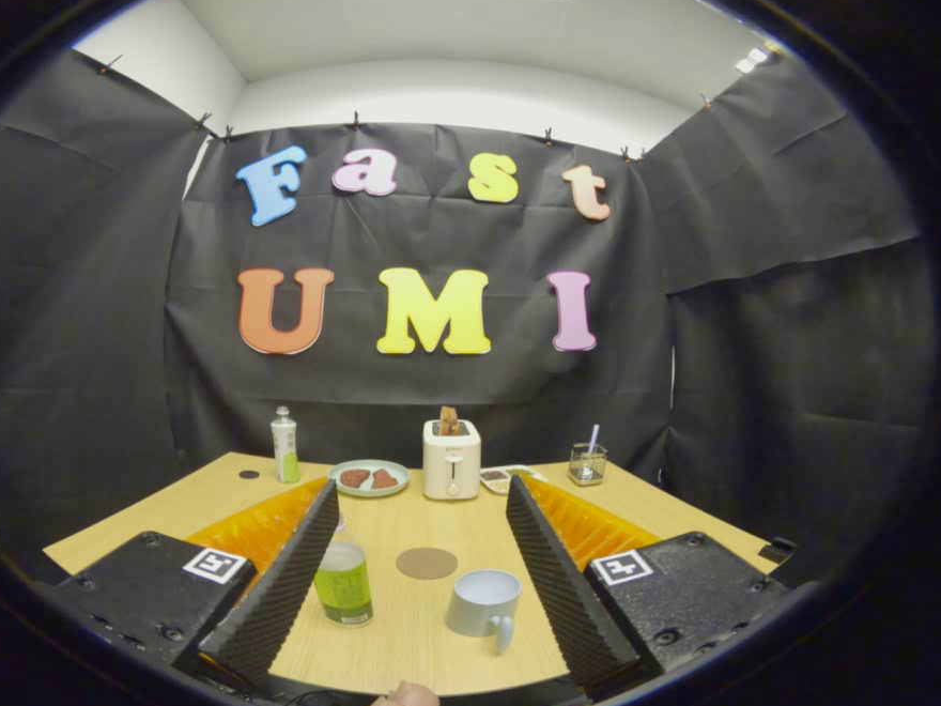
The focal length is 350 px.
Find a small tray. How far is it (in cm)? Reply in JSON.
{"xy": [498, 485], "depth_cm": 71.9}
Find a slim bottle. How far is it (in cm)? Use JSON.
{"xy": [284, 426], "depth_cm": 74.2}
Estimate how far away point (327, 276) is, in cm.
99.9
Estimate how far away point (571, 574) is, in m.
0.066
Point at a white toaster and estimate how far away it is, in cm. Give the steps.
Position in the image: (450, 450)
Endpoints: (423, 459), (479, 459)
Span in the image = 479 - 423 = 56 px
True span ~ 11.6 cm
Distance = focal length * true span / span in the image = 350 * 11.6 / 56 = 72.5 cm
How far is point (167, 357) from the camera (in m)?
0.861
